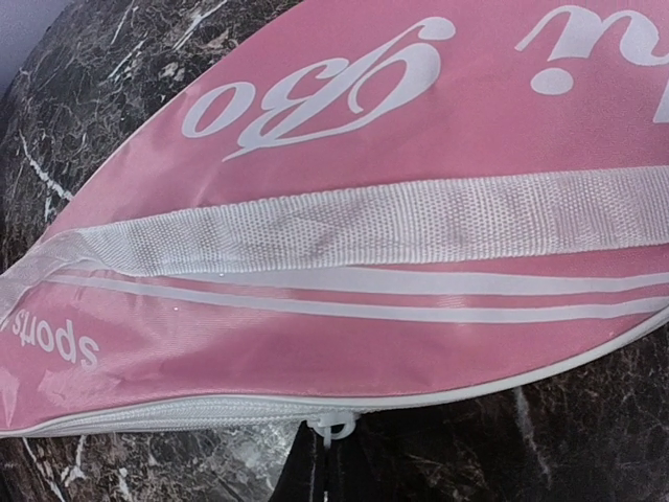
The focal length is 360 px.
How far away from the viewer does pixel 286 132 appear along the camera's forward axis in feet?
0.387

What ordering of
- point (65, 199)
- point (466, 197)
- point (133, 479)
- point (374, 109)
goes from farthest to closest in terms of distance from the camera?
point (65, 199), point (374, 109), point (466, 197), point (133, 479)

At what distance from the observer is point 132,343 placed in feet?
0.357

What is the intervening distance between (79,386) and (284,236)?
4.15 inches

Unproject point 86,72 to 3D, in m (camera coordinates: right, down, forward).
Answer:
(-0.207, -0.155, 0.236)

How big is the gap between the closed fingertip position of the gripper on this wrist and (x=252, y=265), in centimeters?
5.3

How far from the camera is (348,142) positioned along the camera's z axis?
10.9cm

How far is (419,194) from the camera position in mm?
93

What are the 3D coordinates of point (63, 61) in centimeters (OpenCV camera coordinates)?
(-28.6, -20.8, 28.0)

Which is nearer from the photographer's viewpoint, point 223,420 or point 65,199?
point 223,420

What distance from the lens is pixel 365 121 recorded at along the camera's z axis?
11.0 cm

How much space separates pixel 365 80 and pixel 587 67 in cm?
8.2

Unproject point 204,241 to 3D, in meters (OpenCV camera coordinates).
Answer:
(-0.038, -0.003, 0.110)

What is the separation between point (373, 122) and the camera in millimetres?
109

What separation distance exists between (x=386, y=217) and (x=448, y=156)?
1.05 inches

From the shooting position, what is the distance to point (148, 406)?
98mm

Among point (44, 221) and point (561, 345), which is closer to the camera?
point (561, 345)

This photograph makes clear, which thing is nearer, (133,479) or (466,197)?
(133,479)

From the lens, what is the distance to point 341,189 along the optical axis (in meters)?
0.100

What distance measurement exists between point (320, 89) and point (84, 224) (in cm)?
12.5

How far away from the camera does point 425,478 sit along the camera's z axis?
0.088 m

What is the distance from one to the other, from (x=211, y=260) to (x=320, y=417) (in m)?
0.057

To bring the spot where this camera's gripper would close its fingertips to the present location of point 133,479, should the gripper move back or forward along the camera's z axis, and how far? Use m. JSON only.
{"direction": "back", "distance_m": 0.033}

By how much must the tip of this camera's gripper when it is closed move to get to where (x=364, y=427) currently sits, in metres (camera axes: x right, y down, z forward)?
(0.011, 0.001, 0.005)

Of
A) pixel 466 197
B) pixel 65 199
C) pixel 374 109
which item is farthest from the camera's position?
pixel 65 199

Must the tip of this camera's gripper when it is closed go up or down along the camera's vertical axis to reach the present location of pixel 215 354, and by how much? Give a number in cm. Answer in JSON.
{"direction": "up", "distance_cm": 2.3}

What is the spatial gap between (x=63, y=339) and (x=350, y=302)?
0.127 meters
